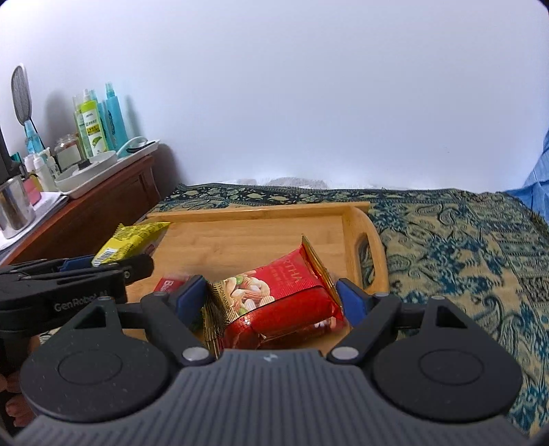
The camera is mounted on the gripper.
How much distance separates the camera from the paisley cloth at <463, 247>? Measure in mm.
264
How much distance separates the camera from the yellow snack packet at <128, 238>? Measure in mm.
190
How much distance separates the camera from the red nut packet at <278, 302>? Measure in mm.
122
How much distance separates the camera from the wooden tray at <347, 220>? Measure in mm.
336
